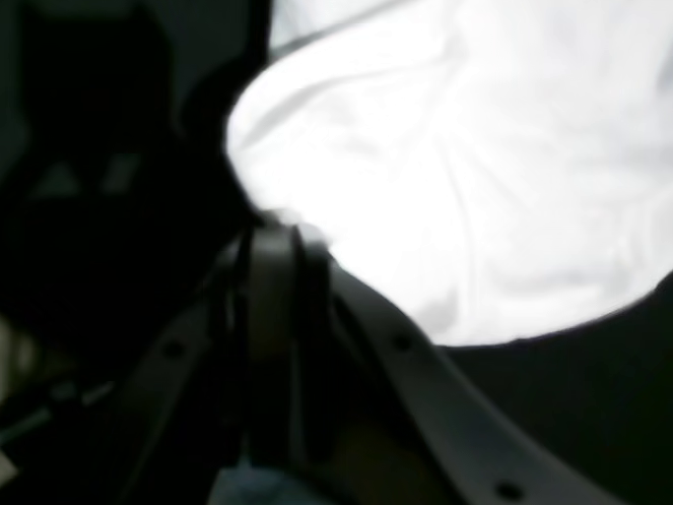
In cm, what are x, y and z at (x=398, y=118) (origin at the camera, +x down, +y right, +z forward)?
(-4.5, 2.0, 18.9)

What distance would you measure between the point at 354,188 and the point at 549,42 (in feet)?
0.336

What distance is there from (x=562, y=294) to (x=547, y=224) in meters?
0.030

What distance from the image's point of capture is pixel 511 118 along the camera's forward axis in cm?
21.8

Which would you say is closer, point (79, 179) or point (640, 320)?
point (79, 179)

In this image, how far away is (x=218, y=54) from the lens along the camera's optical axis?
0.180 m

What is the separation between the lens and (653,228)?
0.254 meters

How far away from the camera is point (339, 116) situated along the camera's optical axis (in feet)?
0.573

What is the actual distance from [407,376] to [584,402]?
0.887 ft

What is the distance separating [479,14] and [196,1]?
0.098m

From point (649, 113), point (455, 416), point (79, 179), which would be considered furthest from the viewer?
point (649, 113)

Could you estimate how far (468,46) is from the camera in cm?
20.3

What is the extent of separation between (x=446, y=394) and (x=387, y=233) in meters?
0.121

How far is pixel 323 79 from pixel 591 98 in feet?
0.401

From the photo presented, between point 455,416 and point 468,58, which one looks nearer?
point 455,416

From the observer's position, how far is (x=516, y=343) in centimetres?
27.5

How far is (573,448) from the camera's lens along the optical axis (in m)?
0.311

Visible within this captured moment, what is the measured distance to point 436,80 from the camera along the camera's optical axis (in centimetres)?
19.7

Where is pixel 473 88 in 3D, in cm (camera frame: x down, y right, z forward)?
(-5.9, 4.9, 20.9)

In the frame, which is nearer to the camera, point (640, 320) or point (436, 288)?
point (436, 288)

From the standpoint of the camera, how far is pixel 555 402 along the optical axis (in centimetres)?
29.8

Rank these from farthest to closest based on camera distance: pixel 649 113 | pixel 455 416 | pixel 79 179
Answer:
1. pixel 649 113
2. pixel 79 179
3. pixel 455 416

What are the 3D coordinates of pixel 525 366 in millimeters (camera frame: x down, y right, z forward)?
(56, 91, 281)
